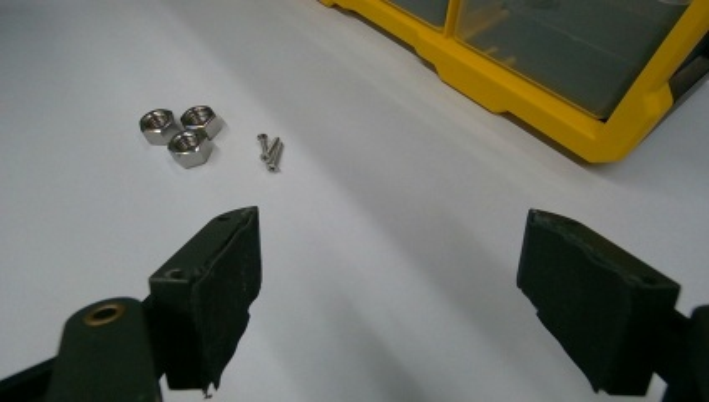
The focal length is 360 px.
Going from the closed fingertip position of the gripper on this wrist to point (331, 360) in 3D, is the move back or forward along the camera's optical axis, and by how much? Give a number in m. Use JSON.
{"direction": "forward", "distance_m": 0.044}

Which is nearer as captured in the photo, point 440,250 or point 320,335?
point 320,335

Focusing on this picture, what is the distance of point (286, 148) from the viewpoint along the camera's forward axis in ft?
0.759

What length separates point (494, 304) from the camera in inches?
6.60

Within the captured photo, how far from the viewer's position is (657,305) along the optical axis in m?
0.065

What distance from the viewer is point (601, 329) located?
0.072 m

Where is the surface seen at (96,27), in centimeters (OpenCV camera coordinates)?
(-23.7, -15.9, 33.0)

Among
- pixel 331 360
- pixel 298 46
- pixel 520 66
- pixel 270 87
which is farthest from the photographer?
pixel 298 46

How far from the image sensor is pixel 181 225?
7.89 inches

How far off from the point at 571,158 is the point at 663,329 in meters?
0.175

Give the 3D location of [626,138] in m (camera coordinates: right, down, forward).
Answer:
(0.139, -0.032, 0.185)

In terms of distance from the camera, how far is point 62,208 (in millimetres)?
210

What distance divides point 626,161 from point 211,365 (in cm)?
24.6

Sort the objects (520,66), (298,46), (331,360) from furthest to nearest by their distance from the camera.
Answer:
1. (298,46)
2. (520,66)
3. (331,360)

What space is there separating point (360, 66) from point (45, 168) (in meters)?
0.223

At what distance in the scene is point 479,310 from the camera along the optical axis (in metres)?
0.166

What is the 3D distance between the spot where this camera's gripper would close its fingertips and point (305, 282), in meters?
0.080

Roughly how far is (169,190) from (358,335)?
0.140m

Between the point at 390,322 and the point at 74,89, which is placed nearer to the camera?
the point at 390,322

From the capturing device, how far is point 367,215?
0.654ft

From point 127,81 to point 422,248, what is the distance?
0.848 feet

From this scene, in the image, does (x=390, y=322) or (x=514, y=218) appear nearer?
(x=390, y=322)

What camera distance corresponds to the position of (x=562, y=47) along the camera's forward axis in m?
0.199

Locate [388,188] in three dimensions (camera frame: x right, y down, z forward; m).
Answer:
(0.020, -0.007, 0.209)

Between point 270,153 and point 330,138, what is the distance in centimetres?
3.9

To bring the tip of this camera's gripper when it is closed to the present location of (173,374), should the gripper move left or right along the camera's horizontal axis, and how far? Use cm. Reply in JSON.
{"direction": "left", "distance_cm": 4.0}

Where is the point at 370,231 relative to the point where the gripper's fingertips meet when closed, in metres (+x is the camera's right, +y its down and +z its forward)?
(0.000, 0.010, 0.080)
